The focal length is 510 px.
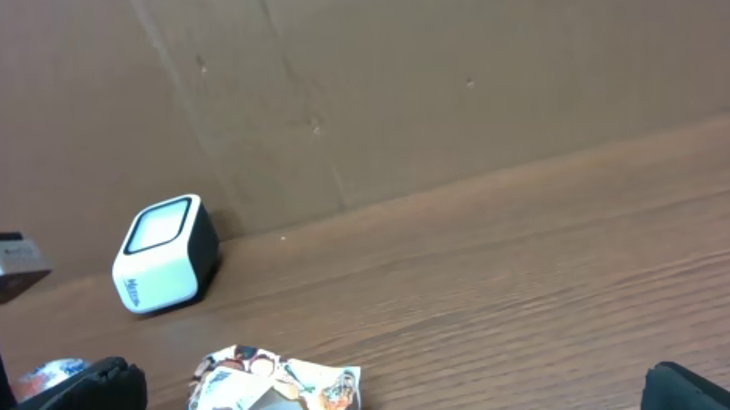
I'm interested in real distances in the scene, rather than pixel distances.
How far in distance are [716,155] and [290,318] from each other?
44.9 centimetres

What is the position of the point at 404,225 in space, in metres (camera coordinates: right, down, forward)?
(0.047, 0.023, 0.574)

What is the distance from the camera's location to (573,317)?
35.5cm

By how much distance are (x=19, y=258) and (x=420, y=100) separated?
1.388 ft

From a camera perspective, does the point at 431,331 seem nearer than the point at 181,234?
Yes

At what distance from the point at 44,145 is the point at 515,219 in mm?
611

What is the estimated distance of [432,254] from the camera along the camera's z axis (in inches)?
19.63

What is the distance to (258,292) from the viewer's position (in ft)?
1.81

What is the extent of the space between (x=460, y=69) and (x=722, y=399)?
53.7cm

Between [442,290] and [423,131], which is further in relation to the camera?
[423,131]

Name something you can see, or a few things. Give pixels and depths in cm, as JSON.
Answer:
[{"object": "plain cardboard wall", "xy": [532, 33], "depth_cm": 54.4}]

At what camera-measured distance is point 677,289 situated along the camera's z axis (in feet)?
1.12

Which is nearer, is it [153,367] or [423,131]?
[153,367]

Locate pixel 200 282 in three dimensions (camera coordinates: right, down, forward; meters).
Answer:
(-0.181, 0.087, 0.579)

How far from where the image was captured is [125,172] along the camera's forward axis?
27.24 inches

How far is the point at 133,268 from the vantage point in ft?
1.85

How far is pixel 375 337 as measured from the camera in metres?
0.41

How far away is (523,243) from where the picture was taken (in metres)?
0.46
